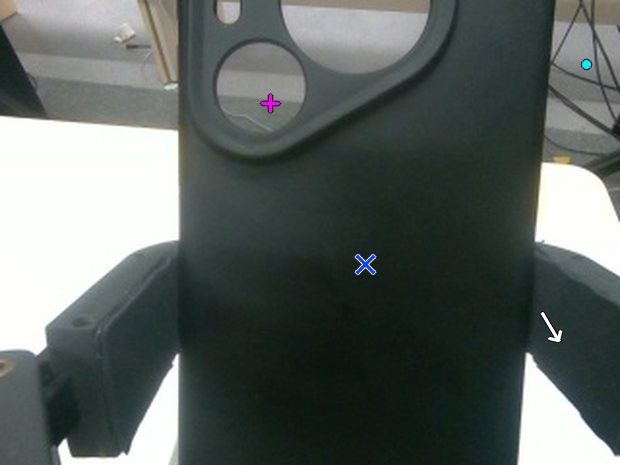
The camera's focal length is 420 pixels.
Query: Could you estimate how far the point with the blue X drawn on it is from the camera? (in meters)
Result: 0.079
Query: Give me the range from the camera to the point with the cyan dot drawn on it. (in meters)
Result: 1.628
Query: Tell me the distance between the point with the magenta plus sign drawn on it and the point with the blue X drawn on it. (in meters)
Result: 1.632
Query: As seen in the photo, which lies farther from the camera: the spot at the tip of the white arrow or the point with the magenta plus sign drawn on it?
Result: point with the magenta plus sign drawn on it
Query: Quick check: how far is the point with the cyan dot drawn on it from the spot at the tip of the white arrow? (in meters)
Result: 1.983
